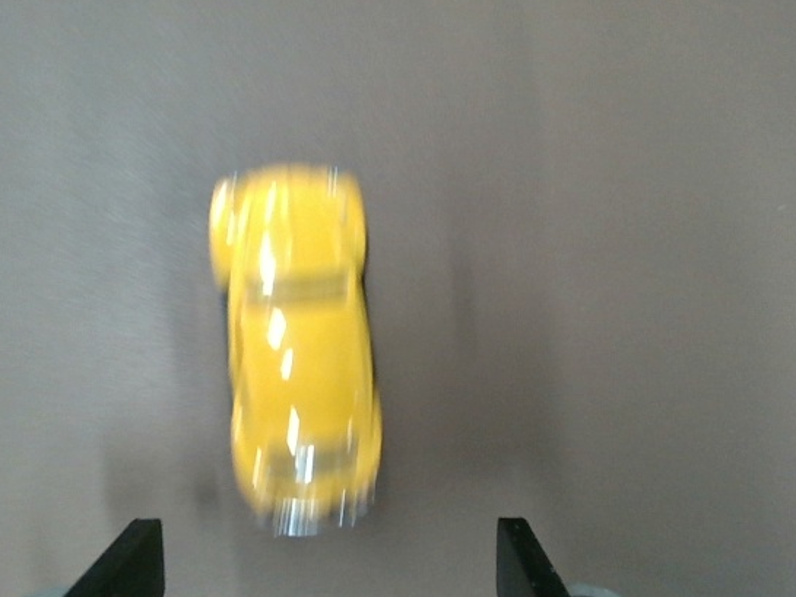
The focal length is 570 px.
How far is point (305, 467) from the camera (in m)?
0.157
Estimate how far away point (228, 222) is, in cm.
16.3
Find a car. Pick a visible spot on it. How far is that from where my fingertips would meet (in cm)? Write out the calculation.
Where the fingertips would meet: pixel (331, 528), depth: about 16.4 cm
Car: pixel (297, 353), depth: about 15.5 cm
Ahead = object depth - fingertip depth = 15.5 - 16.4 = -0.9 cm
Right of the fingertips: about -0.9 cm
Down from the fingertips: about -5.1 cm
Distance = sqrt(ahead^2 + right^2 + down^2) = sqrt((-0.9)^2 + (-0.9)^2 + (-5.1)^2) = 5.3 cm
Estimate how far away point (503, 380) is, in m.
0.203
